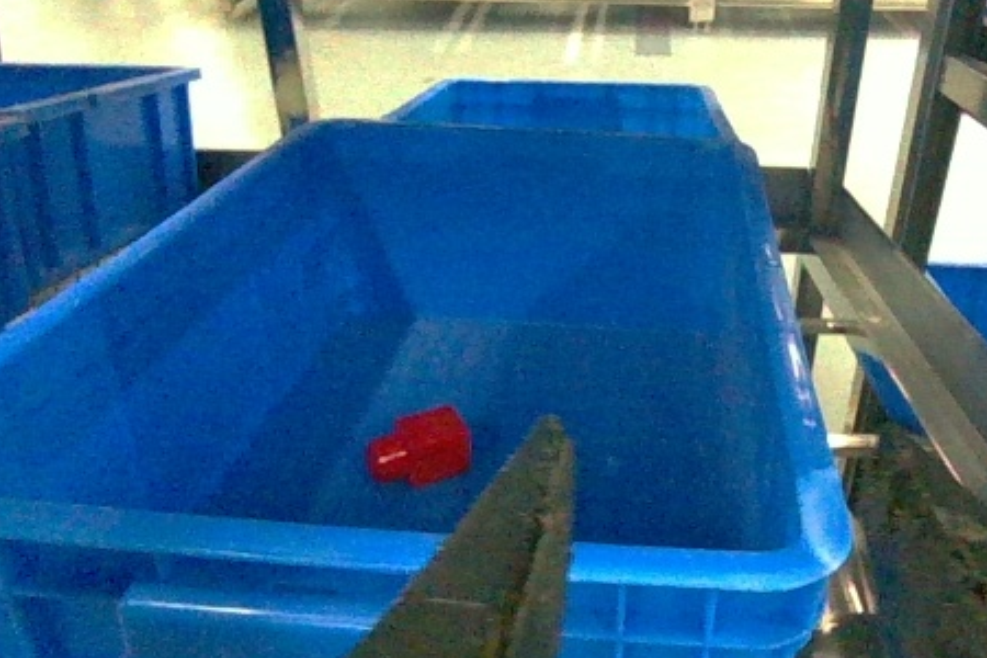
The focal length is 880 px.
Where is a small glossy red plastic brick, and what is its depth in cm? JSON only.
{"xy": [426, 450], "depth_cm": 51.8}
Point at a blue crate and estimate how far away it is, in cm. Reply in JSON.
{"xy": [104, 156], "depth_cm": 90.0}
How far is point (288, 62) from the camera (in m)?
1.022
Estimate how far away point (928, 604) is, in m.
0.077
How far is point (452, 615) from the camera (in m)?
0.069
